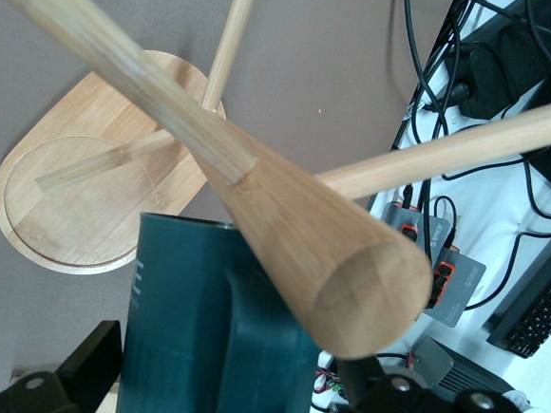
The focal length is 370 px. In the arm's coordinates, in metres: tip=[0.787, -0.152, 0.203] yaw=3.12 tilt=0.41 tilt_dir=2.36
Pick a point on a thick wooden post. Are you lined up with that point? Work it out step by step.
Thick wooden post: at (230, 153)
Going straight down, the gripper lands at: (176, 200)
Offset right in the picture ≈ -0.005 m, ignoring height (the point only appears right of the landing spot because of the viewpoint)
Offset up in the picture ≈ 0.095 m
Picture right, in the arm's axes = (cos(yaw), sin(yaw)) = (cos(3.12), sin(3.12)) = (-1.000, 0.022)
Picture up, in the arm's axes = (-sin(yaw), cos(yaw)) = (-0.022, -1.000)
Move = offset right × picture right + offset up × picture up = -0.005 × (-1.000, 0.022) + 0.095 × (-0.022, -1.000) = (0.003, -0.095) m
New position = tip + move = (0.787, -0.152) + (0.003, -0.095) = (0.790, -0.247) m
Distance to move = √(0.003² + (-0.095)²) = 0.095 m
Lined up (within 0.02 m)? 0.095 ≥ 0.02, so no
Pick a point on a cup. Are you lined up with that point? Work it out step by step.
Cup: at (217, 328)
Going straight down, the gripper lands at: (176, 200)
Offset right in the picture ≈ -0.013 m, ignoring height (the point only appears right of the landing spot because of the viewpoint)
Offset up in the picture ≈ 0.048 m, ignoring height (the point only appears below the landing spot because of the viewpoint)
Picture right, in the arm's axes = (cos(yaw), sin(yaw)) = (cos(3.12), sin(3.12)) = (-1.000, 0.022)
Picture up, in the arm's axes = (-sin(yaw), cos(yaw)) = (-0.022, -1.000)
Move = offset right × picture right + offset up × picture up = -0.013 × (-1.000, 0.022) + 0.048 × (-0.022, -1.000) = (0.012, -0.048) m
New position = tip + move = (0.787, -0.152) + (0.012, -0.048) = (0.799, -0.200) m
Distance to move = √(0.012² + (-0.048)²) = 0.049 m
Lined up (within 0.02 m)? 0.049 ≥ 0.02, so no
